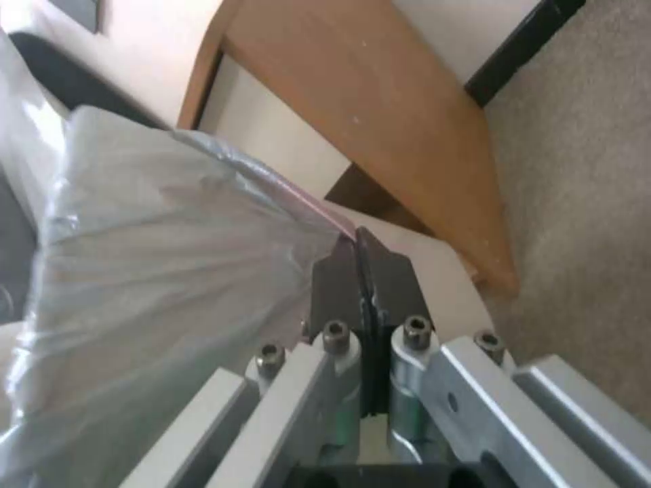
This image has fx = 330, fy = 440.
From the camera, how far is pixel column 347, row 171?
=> 14.3 inches.
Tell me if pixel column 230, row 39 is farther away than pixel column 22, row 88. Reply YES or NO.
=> NO.
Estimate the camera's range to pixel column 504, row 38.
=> 22.4 inches.
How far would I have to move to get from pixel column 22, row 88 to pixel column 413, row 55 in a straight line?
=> 29.4 inches.
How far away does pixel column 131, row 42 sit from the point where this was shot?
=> 26.1 inches.
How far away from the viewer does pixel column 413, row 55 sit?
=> 20.8 inches.
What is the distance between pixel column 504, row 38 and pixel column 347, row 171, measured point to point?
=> 16.2 inches.
